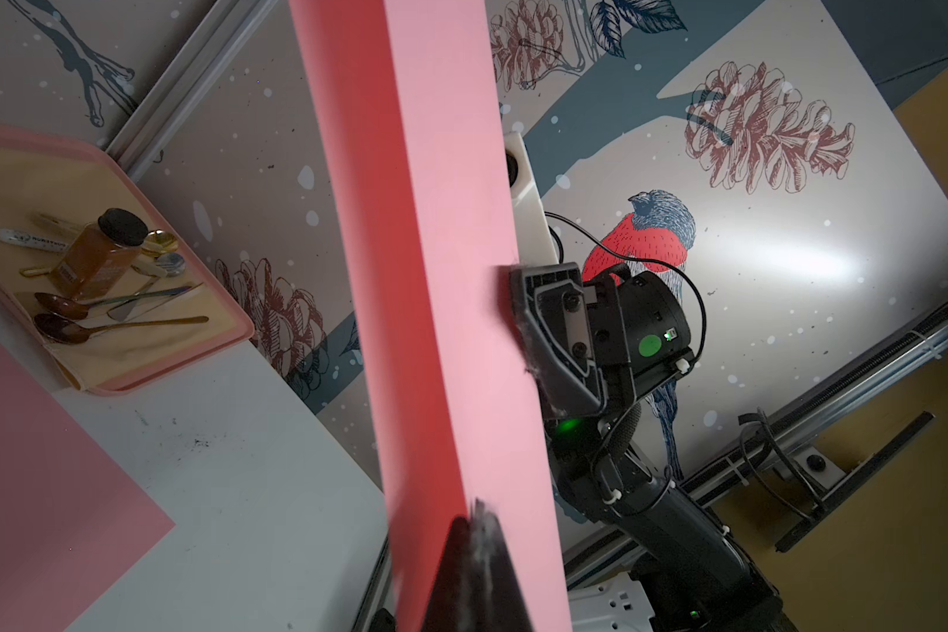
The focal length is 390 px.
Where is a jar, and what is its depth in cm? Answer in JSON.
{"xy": [96, 260], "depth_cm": 43.9}
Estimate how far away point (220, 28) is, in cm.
59.5
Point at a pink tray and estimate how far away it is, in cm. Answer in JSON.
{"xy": [131, 379], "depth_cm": 44.8}
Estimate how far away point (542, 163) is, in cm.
61.1
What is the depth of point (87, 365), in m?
0.412
